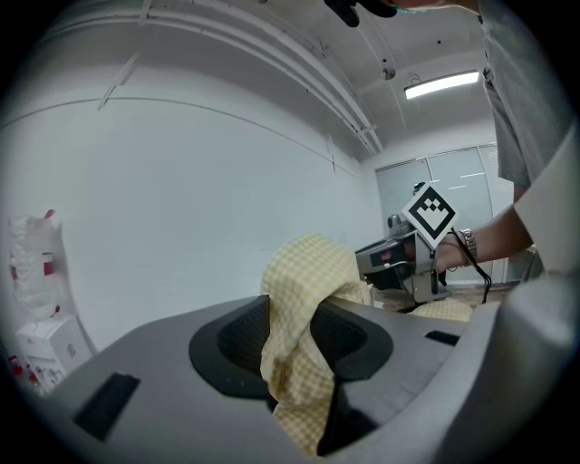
Prompt: What distance is there between the spot at [216, 230] and the spot at [341, 207]? (Unit: metres) Leave out the unit.
Response: 1.591

Prompt: Calculate the distance from the spot at [314, 202] to the spot at [390, 140]. (Unit: metres) Leave out the unit.
Response: 2.403

Prompt: Distance of the spot at [172, 174] from the lens? (Unit: metres) Leave out the unit.
Response: 0.601

Prompt: From where this photo was taken, how far away is the spot at [212, 214]? (Unit: metres) Leave out the unit.
Response: 0.759

Prompt: Tell me how far into the scene the spot at [314, 202] sits, measured from the camera. (Unit: metres) Leave out the unit.
Response: 1.405

Prompt: the camera and the spot at [255, 109] more than 2.1 m apart?
Response: no

Prompt: How distant is the spot at [212, 214] from the spot at [255, 109]? (Unit: metres) Leave out the unit.
Response: 1.057

